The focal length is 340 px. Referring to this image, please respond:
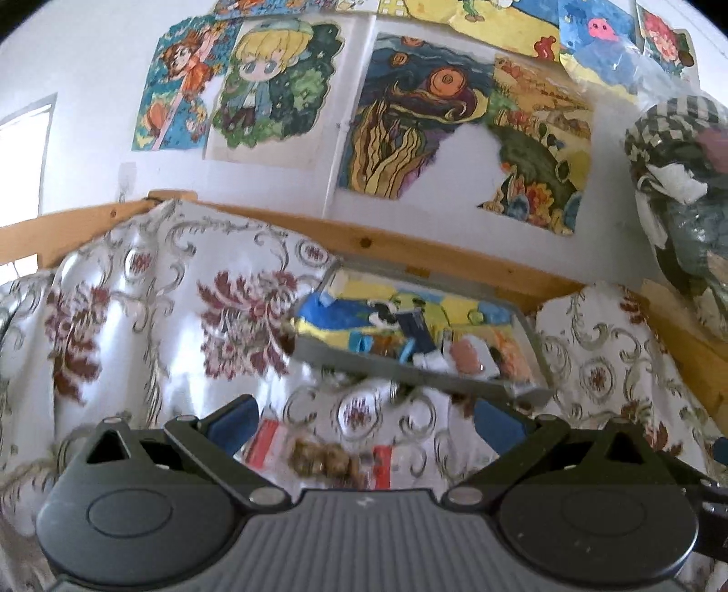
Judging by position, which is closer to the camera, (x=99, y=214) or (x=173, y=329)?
(x=173, y=329)

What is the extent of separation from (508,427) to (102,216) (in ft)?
2.064

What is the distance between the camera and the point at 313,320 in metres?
0.457

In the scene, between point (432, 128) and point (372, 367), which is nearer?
point (372, 367)

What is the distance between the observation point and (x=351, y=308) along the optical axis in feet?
1.770

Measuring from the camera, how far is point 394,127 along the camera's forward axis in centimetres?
59.9

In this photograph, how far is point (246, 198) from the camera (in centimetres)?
66.1

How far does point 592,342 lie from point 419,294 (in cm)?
32.2

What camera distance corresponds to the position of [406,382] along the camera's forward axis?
41.3cm

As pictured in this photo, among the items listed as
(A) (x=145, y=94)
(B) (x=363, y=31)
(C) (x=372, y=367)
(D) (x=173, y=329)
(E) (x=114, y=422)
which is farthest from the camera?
(A) (x=145, y=94)

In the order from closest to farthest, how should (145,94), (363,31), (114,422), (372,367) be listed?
(114,422), (372,367), (363,31), (145,94)

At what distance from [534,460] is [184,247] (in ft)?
1.541

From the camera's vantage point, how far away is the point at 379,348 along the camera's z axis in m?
0.433

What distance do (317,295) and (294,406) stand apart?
0.569ft

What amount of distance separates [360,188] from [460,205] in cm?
20.7

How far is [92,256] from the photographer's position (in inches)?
12.74

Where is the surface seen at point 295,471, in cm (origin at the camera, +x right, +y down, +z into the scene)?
(-7.0, 15.2, 29.9)

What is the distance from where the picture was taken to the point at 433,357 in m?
0.426

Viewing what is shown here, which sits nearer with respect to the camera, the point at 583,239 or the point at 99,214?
the point at 99,214

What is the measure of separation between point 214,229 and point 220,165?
0.282m

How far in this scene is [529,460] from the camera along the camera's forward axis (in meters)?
0.069

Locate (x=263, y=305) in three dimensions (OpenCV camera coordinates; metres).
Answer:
(-0.138, -0.014, 0.433)

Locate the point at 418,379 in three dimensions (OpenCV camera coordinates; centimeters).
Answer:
(6.3, 7.7, 40.4)
